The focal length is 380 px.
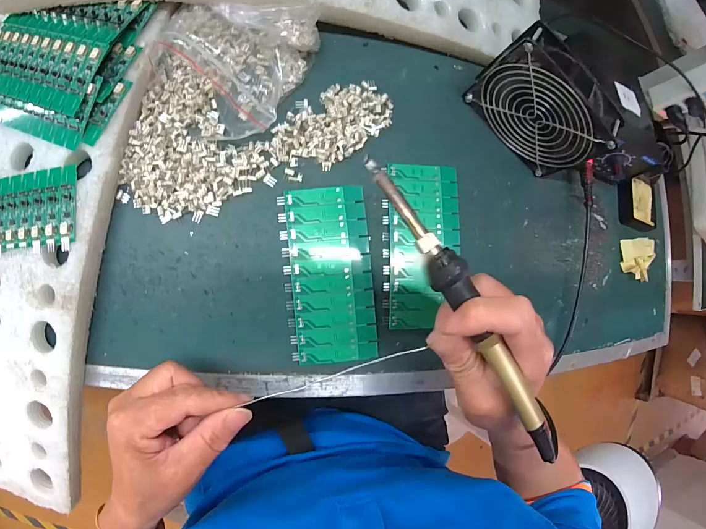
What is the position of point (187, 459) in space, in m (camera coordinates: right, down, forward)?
(-0.091, 0.114, 0.182)

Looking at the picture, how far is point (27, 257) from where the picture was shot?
0.21 meters

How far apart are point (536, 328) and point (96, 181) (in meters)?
0.30

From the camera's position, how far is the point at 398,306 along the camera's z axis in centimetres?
31.8

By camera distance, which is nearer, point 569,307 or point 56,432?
point 56,432

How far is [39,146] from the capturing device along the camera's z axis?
0.22 meters

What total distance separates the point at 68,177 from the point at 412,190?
0.28m

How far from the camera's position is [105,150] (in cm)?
23.3

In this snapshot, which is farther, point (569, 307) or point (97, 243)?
point (569, 307)

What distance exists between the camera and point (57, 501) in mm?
205

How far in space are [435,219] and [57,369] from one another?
33.6 cm

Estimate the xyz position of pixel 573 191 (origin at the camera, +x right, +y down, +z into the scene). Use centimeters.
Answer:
(26.3, -8.3, 38.6)

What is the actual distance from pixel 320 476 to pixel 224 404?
0.439ft

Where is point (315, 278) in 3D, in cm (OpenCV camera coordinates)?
(-3.0, 1.1, 30.0)

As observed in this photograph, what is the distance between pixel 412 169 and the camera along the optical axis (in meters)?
0.32

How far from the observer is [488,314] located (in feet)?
0.57

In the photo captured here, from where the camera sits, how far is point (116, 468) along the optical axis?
0.570 feet

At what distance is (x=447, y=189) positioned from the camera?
1.075 feet

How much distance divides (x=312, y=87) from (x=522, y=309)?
0.25 metres

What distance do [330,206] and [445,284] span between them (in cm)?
14.0
